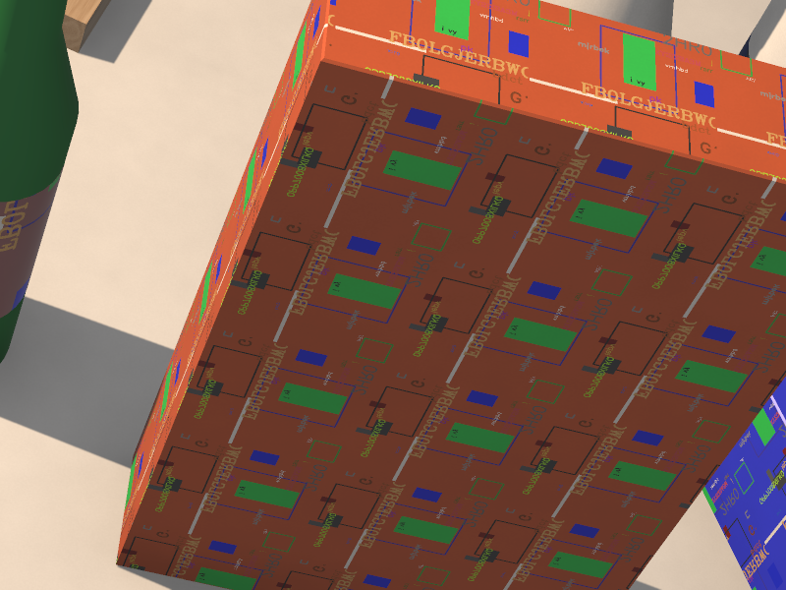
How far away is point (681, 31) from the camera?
3.863 ft

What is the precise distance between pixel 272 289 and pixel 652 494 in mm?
169

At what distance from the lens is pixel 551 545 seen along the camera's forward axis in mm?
853

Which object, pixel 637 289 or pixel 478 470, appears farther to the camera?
pixel 478 470

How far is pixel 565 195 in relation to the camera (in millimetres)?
707

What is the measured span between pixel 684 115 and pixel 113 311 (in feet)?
1.085

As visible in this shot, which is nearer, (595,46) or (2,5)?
(595,46)

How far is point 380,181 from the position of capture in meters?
0.707

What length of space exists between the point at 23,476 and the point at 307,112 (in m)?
0.267

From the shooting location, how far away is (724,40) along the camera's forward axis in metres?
1.184

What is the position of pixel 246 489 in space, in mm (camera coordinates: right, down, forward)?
(-53, 71, 836)

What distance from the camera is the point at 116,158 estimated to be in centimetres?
100.7

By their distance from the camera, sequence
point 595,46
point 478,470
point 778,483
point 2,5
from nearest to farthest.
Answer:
point 595,46 → point 2,5 → point 478,470 → point 778,483

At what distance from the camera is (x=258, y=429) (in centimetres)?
80.8

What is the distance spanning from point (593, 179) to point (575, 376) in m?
0.097

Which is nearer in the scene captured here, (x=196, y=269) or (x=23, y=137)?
(x=23, y=137)

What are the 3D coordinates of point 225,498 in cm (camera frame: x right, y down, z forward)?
(-6.1, 7.4, 84.1)

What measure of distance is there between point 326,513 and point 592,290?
0.159 metres

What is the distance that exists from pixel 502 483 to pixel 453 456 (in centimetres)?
2.3

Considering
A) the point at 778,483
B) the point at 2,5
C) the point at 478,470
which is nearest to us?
the point at 2,5

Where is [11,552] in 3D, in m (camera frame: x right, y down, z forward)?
(-0.144, 0.097, 0.869)

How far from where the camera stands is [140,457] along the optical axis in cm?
88.5

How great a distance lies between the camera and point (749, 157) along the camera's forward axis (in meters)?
0.699
